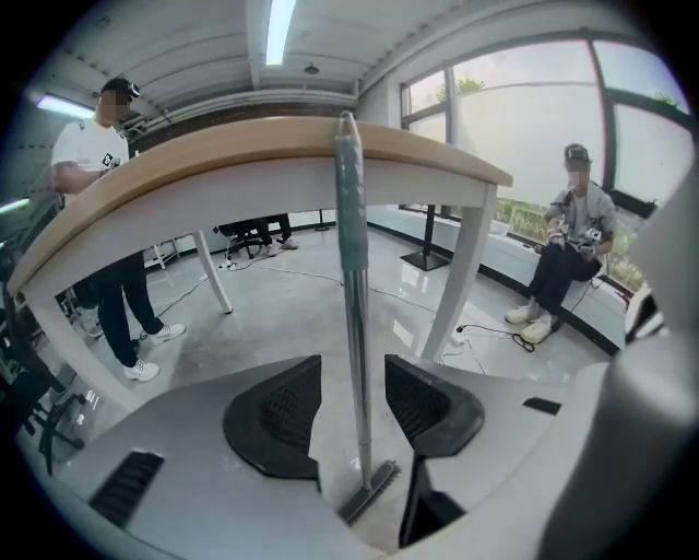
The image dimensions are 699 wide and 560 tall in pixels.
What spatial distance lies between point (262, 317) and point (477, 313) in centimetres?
138.7

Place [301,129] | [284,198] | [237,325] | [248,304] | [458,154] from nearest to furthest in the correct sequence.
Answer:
[301,129] < [284,198] < [458,154] < [237,325] < [248,304]

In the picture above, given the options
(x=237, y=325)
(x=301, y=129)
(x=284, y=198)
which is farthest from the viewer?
(x=237, y=325)

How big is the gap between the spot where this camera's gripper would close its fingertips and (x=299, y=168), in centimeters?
15.0

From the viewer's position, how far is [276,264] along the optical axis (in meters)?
1.687

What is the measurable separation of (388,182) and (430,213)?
1551 millimetres

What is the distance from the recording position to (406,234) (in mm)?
2299

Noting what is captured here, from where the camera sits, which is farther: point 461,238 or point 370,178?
point 461,238

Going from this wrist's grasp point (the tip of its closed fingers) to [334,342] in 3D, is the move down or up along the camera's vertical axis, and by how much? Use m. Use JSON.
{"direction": "down", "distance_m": 0.265}

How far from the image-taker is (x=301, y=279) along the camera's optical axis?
1378 mm

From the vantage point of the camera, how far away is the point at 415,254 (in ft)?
5.673

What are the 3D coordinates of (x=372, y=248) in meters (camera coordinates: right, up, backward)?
(0.260, 0.380, -2.006)

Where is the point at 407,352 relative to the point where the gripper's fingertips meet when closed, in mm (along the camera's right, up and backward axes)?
(257, -293, -615)

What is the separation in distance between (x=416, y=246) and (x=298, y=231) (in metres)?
2.176

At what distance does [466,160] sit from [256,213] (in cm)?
24.5

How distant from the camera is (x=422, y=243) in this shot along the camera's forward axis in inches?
81.16

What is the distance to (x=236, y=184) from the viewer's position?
10.0 cm

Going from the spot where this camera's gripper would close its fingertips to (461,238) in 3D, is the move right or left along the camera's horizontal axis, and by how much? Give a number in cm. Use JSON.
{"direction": "right", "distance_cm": 22.4}

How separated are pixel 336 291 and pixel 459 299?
3.051ft

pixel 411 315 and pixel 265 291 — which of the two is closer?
pixel 411 315

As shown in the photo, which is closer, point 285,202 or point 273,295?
point 285,202

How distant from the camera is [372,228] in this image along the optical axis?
3058 mm

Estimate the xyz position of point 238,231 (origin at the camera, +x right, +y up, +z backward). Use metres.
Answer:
(-1.382, 0.591, -1.750)

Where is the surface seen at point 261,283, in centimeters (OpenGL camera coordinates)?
(-78.0, -3.6, -132.7)

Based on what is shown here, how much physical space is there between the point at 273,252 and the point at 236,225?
561 millimetres

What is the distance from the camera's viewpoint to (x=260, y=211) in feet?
0.403

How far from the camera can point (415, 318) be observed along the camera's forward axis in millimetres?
925
